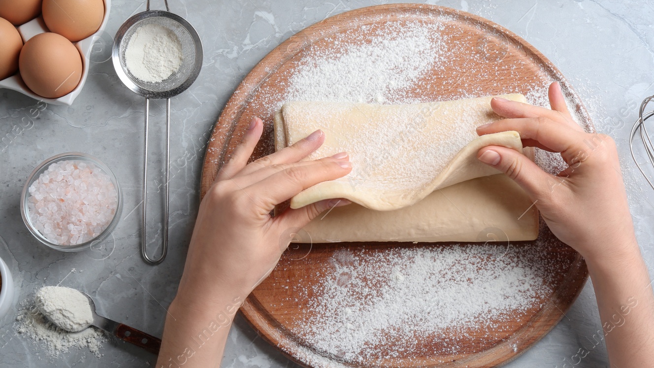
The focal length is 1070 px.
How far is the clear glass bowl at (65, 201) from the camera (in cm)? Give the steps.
Edge pixels: (21, 199), (121, 199)
True size parallel to the image plane ≈ 8.1 cm
Size in the image = 121 - 21 = 100 px
Distance from the camera = focal length * true size / size in the image = 1070 * 8.1 / 100 = 86.7 cm
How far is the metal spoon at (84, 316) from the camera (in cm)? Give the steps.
Edge pixels: (35, 294), (159, 348)
True size parallel to the image plane ≈ 11.0 cm
Size in the image = sqrt((159 - 35)^2 + (348 - 294)^2) = 135 px
Distance from the camera = focal length * true size / size in the image = 1070 * 11.0 / 135 = 87.2 cm
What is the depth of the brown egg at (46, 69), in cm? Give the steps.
Edge pixels: (50, 32), (50, 98)
True size parallel to the image plane ≈ 5.3 cm
Size in the image = 98 - 32 = 66 px
Distance from the camera = focal length * true size / size in the image = 1070 * 5.3 / 66 = 85.9 cm
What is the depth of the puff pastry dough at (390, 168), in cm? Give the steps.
Edge pixels: (275, 149), (521, 145)
True size parallel to the image plane ≈ 19.5 cm
Size in the image = sqrt((521 - 275)^2 + (149 - 145)^2) = 246 px
Distance from the camera = focal length * true size / size in the image = 1070 * 19.5 / 246 = 84.8 cm
